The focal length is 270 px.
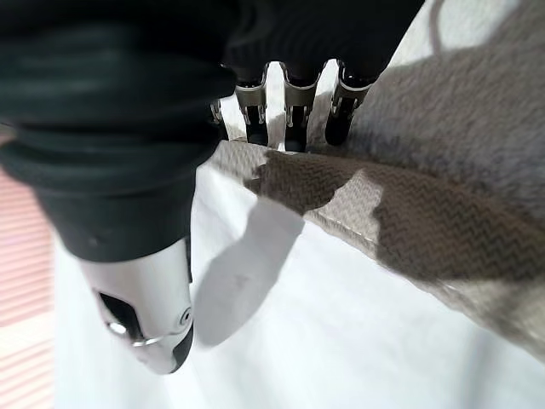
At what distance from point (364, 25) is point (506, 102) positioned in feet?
0.283

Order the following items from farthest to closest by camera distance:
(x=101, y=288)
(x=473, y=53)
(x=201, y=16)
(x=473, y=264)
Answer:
(x=473, y=53) > (x=473, y=264) > (x=101, y=288) > (x=201, y=16)

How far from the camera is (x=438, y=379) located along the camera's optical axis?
0.349 ft

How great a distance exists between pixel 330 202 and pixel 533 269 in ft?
0.231

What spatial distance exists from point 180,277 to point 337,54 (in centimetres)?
7.9

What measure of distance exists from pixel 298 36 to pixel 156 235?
0.061 metres

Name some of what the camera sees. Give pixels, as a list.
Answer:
- darker woven strip [408,213]

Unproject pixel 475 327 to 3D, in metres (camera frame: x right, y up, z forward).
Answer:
(0.081, -0.041, 0.101)

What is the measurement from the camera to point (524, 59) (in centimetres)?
10.7

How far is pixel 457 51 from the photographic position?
122 millimetres

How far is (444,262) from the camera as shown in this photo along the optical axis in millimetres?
101

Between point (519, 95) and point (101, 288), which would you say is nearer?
point (101, 288)

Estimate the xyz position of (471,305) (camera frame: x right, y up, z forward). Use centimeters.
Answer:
(7.5, -3.1, 9.6)

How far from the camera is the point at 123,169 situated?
0.052 meters

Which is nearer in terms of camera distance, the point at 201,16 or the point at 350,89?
the point at 201,16

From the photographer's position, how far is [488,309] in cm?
9.2

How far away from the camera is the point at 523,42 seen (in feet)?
0.354

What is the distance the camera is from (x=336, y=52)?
7.7cm
